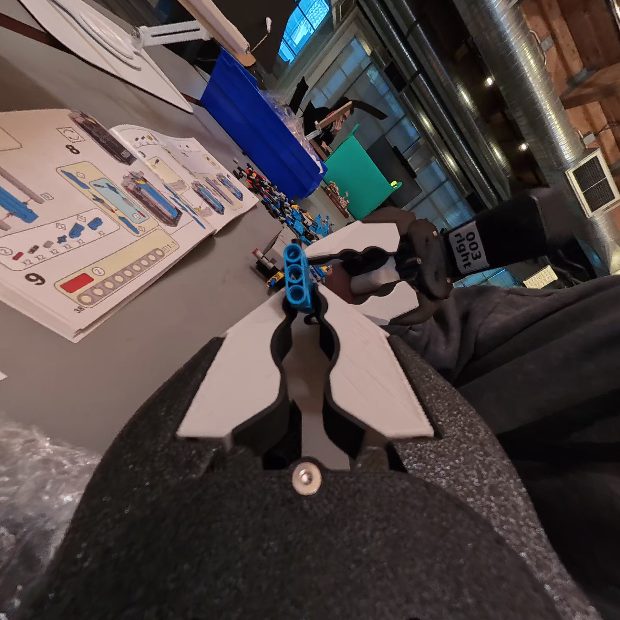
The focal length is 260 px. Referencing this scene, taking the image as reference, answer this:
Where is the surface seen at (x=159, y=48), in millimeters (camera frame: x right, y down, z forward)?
(-316, -550, 547)

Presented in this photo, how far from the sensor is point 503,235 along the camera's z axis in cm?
19.1

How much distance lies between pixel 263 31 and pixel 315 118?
3.527m

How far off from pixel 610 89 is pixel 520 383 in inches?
163.09

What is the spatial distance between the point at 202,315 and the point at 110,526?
16.9cm

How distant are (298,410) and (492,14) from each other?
4116 mm

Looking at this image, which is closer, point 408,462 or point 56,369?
point 408,462

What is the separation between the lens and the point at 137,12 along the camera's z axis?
9.405 ft

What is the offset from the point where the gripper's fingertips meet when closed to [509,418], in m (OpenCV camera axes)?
(0.241, 0.146, 0.162)

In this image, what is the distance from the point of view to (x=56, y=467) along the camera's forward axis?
0.085m

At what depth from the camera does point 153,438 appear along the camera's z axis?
0.062 meters

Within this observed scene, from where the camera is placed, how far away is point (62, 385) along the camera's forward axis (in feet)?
0.387

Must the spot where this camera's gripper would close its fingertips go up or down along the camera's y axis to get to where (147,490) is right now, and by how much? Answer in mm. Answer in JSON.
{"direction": "down", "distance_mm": 51}

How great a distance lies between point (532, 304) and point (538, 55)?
396.1cm

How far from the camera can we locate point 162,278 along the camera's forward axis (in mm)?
197

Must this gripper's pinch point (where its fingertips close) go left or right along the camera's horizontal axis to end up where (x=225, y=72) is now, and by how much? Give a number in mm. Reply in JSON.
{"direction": "left", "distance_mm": 163}

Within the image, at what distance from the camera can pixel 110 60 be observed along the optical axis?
337mm

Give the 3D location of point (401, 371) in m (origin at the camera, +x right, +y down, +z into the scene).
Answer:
(0.028, 0.019, 0.081)

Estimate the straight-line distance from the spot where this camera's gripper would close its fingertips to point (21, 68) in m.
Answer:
0.306

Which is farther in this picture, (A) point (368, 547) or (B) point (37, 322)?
(B) point (37, 322)

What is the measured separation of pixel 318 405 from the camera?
0.823 ft

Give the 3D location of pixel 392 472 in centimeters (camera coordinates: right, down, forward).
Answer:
(1.7, 3.3, 5.2)

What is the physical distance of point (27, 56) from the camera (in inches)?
8.91

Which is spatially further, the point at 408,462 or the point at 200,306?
the point at 200,306

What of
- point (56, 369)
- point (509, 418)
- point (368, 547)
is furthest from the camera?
point (509, 418)

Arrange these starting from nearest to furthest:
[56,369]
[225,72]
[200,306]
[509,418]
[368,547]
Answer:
1. [368,547]
2. [56,369]
3. [200,306]
4. [509,418]
5. [225,72]

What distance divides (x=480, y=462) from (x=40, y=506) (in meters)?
0.117
